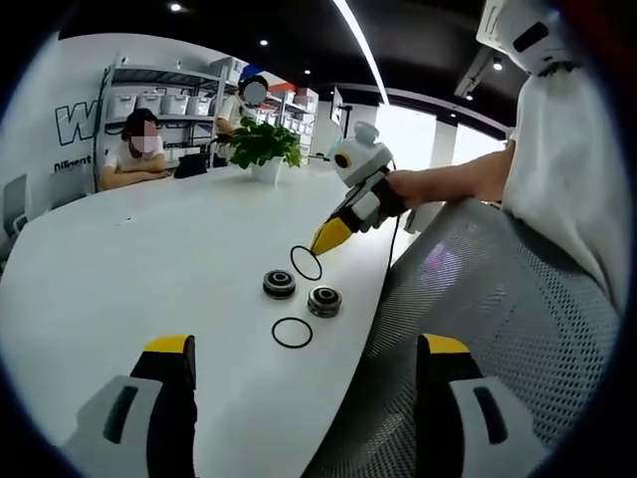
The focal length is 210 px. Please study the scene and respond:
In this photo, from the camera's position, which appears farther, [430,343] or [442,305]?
[442,305]

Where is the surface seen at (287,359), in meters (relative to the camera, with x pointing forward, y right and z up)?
(0.183, -0.027, -0.115)

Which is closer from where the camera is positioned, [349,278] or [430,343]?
[430,343]

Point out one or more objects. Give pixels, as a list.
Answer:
- loose black rubber ring (291,334)

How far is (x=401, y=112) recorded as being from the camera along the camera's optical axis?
4520mm

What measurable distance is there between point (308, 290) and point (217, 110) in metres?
2.760

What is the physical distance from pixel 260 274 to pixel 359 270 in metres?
0.168

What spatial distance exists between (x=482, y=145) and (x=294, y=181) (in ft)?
19.345

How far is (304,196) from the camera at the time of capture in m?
0.781

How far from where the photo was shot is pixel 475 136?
387.2 centimetres

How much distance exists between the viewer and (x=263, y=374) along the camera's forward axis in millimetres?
162

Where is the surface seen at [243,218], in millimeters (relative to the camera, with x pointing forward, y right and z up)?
(498, -175, 60)

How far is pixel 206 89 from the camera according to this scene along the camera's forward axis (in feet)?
7.197

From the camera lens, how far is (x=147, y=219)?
409 millimetres

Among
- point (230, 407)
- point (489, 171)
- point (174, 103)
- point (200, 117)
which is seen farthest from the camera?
point (200, 117)

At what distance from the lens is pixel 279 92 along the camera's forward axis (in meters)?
3.194

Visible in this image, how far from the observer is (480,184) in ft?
0.813

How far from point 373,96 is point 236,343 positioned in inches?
248.93
